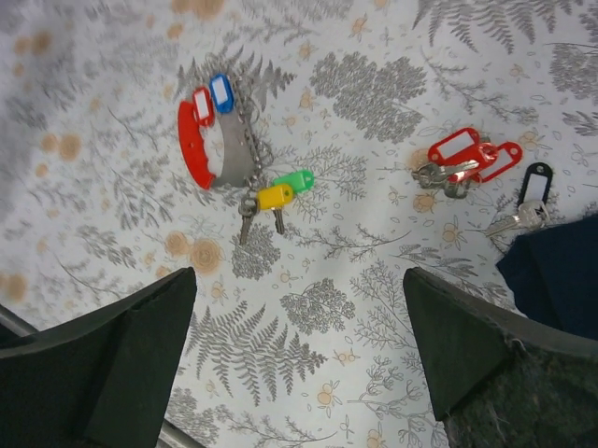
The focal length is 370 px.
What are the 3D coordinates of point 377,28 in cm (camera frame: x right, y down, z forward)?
(7.8, -21.0, 38.0)

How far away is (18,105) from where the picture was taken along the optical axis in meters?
0.53

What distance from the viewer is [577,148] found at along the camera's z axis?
313 millimetres

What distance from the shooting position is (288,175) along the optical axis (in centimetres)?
38.6

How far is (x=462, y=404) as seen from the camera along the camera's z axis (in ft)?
0.32

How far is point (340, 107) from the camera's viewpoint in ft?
1.25

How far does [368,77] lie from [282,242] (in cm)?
19.2

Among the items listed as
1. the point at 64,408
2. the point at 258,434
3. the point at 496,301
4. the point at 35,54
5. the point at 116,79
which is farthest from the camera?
the point at 35,54

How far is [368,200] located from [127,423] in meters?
0.30

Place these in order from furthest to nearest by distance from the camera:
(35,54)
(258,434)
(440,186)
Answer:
(35,54) > (258,434) > (440,186)

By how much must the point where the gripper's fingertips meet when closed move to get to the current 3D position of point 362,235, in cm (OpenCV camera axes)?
(5.9, -1.1, 21.0)

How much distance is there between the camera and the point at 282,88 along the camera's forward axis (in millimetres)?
405

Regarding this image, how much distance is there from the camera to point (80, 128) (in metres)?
0.49

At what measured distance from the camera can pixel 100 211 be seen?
45.9 centimetres

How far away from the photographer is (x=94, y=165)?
1.545 feet

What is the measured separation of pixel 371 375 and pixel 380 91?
0.28m

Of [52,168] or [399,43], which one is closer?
[399,43]

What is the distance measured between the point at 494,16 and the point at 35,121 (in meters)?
0.59

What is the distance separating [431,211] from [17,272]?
533mm

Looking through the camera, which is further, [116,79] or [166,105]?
[116,79]

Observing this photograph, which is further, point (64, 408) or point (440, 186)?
point (440, 186)

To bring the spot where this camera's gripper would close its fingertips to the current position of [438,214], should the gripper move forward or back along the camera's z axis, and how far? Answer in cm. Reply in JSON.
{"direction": "forward", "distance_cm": 19.1}

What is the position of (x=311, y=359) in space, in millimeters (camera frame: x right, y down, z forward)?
(9, 129, 359)

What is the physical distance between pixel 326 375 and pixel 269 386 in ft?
0.20

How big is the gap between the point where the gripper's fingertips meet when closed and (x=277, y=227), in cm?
23.7

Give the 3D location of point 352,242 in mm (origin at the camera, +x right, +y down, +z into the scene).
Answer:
(50, 14, 361)

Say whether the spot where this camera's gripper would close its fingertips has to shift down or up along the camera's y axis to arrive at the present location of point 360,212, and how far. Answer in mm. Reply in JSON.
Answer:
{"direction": "up", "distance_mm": 34}
